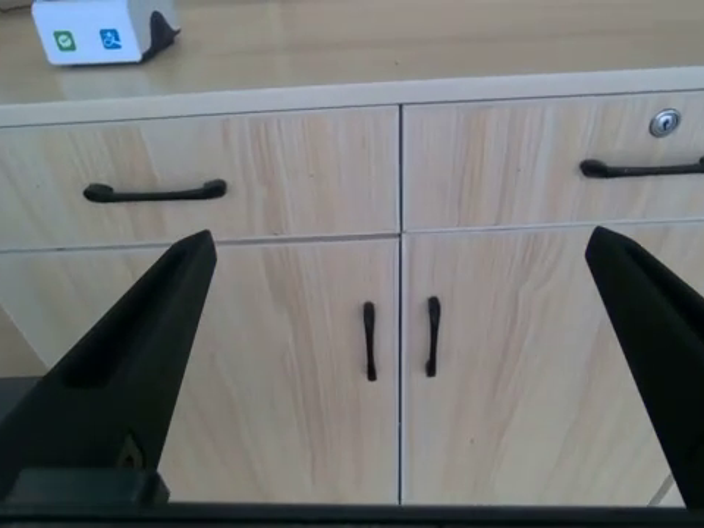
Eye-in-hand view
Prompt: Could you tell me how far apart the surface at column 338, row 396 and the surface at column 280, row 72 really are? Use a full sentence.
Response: In the real scene, the surface at column 338, row 396 and the surface at column 280, row 72 are separated by 43.0 cm, point to point.

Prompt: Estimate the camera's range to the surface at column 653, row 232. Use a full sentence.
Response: The camera's distance to the surface at column 653, row 232 comes out to 47.5 cm.

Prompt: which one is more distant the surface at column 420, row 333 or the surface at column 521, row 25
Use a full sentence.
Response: Measured from the camera, the farther of the surface at column 420, row 333 and the surface at column 521, row 25 is the surface at column 420, row 333.

